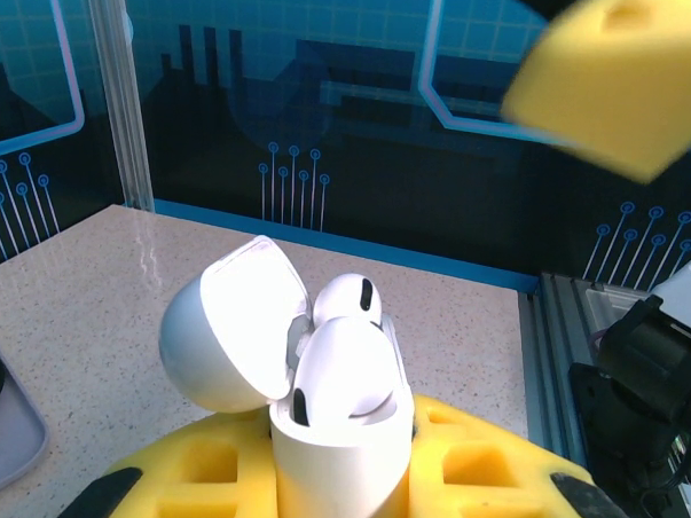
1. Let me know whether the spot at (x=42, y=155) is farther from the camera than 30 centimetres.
yes
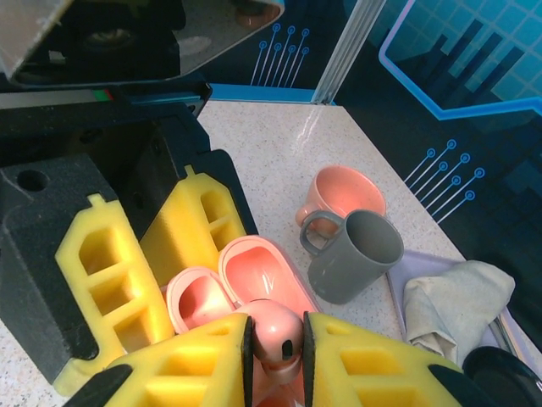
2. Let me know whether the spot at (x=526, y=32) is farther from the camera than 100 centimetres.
no
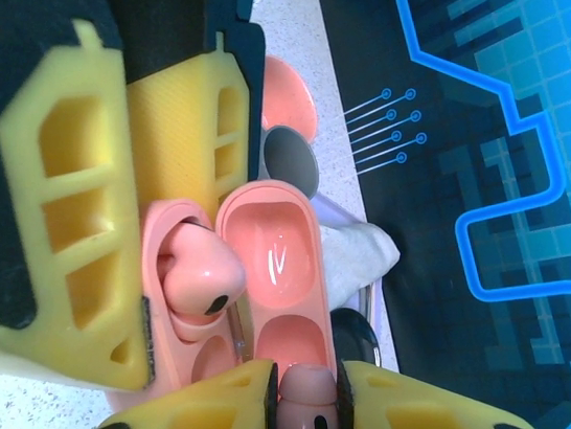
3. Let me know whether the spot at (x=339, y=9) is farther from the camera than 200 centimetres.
no
